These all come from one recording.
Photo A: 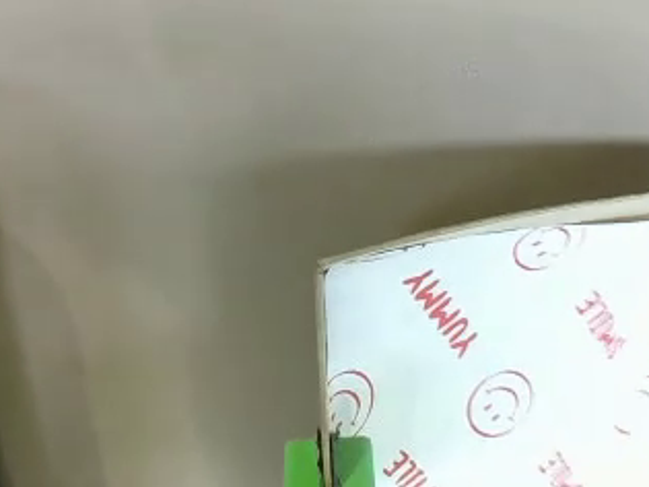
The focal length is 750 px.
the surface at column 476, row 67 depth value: 16.4 centimetres.
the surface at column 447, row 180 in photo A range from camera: 17.1 centimetres.
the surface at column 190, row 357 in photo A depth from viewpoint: 17.9 centimetres.
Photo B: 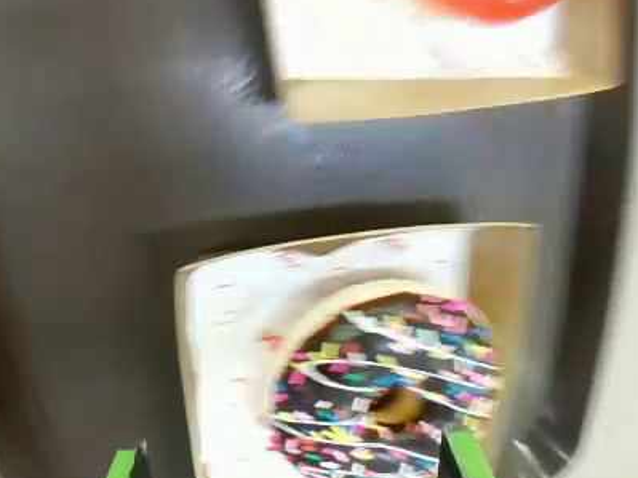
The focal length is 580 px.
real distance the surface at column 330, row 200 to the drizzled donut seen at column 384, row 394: 7.8 centimetres.
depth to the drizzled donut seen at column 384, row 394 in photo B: 21.8 centimetres.
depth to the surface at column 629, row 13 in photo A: 16.3 centimetres.
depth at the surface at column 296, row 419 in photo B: 21.8 centimetres.
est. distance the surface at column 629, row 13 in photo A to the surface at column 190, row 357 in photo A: 13.5 centimetres.
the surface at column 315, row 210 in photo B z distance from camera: 22.7 centimetres.
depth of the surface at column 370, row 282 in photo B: 21.6 centimetres.
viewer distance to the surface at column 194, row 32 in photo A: 15.8 centimetres.
